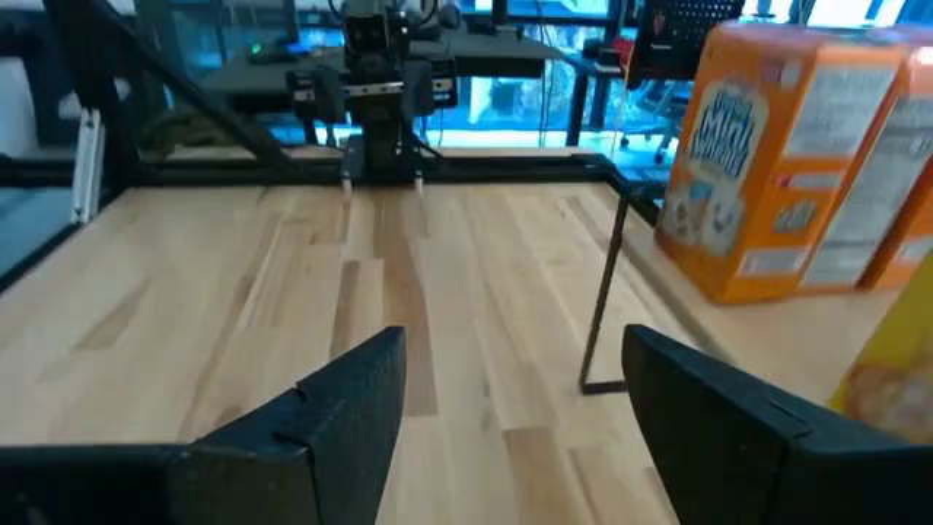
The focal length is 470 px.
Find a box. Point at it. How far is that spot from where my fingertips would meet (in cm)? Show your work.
Where the fingertips would meet: at (521, 343), depth ≈ 10.9 cm
Box: at (792, 85), depth ≈ 18.9 cm
Ahead = object depth − fingertip depth = 18.9 − 10.9 = 8.0 cm
Right of the fingertips ≈ 11.7 cm
Down from the fingertips ≈ -9.0 cm
Distance = √(ahead² + right² + down²) = √(8.0² + 11.7² + (-9.0)²) = 16.8 cm
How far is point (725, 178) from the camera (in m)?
0.229
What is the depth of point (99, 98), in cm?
60.9
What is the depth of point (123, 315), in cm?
43.7
